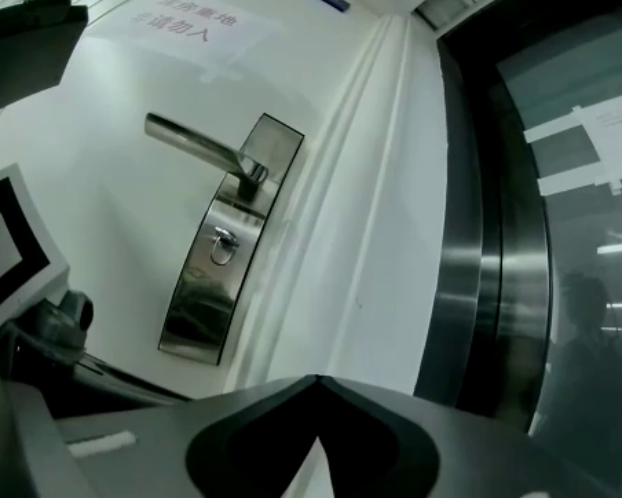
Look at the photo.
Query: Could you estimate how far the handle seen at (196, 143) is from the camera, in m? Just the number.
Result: 0.175
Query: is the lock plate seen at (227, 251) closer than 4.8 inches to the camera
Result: no
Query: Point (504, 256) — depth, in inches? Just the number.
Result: 12.9
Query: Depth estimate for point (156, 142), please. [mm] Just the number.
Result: 217
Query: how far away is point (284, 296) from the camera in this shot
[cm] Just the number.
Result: 21.7
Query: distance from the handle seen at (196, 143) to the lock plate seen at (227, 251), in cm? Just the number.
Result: 11.2
